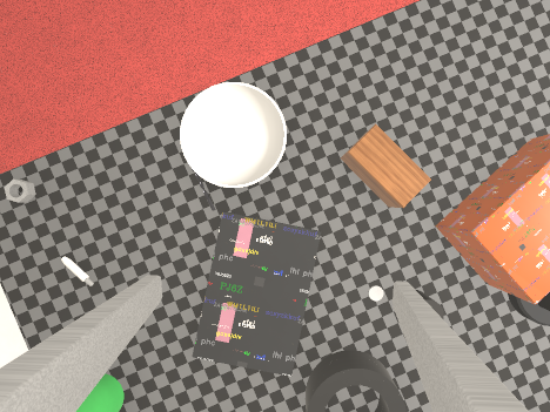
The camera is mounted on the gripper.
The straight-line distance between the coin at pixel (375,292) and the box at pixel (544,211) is 20.9 centimetres.
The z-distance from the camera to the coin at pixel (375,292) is 43.6 centimetres.
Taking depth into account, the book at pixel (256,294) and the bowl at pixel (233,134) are 20.3 centimetres apart.
